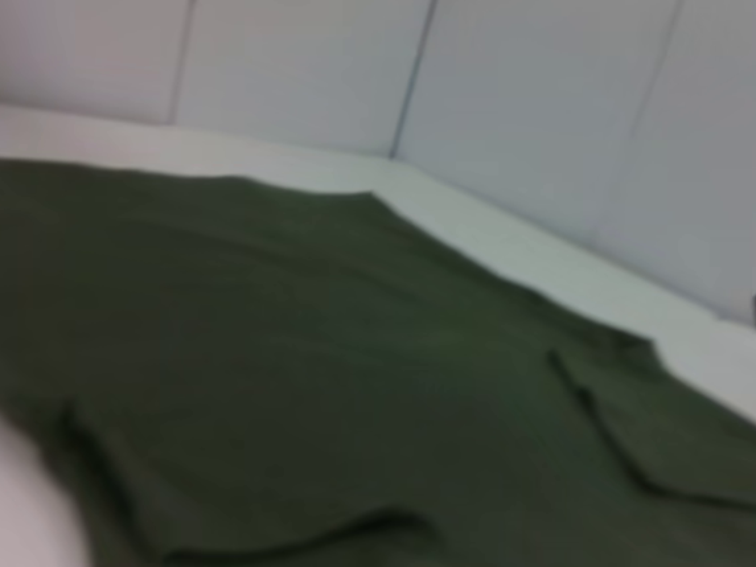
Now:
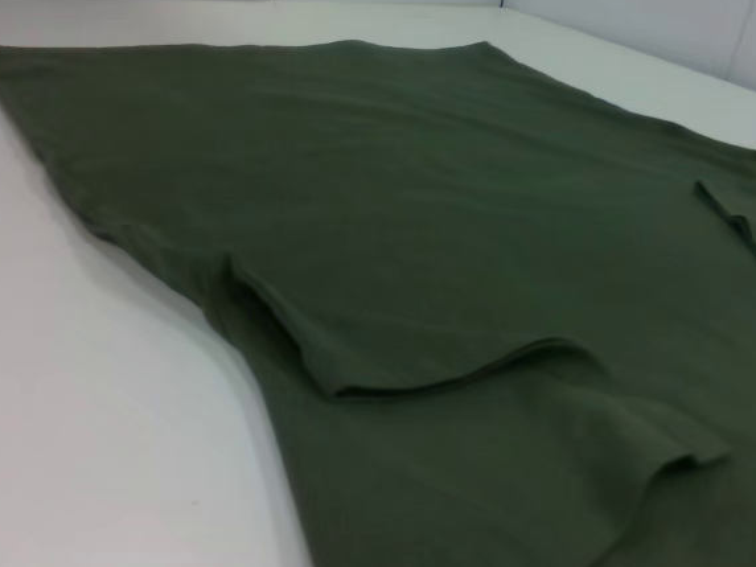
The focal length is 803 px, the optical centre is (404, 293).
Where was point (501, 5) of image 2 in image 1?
[391, 157]
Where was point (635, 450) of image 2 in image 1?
out of view
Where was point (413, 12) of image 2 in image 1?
[306, 154]
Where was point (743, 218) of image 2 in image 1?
[590, 391]
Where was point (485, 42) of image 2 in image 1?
[371, 192]
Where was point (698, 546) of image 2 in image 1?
out of view
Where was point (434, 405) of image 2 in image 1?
out of view
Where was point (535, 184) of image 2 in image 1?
[402, 339]
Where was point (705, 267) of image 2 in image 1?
[551, 437]
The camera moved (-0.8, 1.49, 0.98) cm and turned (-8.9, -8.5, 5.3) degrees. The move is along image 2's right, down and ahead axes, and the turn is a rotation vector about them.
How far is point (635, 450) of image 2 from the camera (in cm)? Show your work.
In image 1: out of view, so can't triangulate
Depth ≈ 28.0 cm
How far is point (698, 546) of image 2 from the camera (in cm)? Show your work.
In image 1: out of view, so can't triangulate
Depth ≈ 25.2 cm
